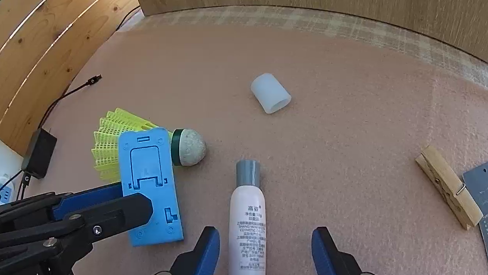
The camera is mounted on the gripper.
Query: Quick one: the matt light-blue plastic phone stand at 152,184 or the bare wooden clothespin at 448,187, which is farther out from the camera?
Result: the matt light-blue plastic phone stand
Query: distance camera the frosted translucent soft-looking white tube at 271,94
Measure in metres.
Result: 0.169 m
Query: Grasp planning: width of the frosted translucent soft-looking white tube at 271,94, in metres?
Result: 0.022 m
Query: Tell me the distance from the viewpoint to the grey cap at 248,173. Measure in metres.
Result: 0.143 m
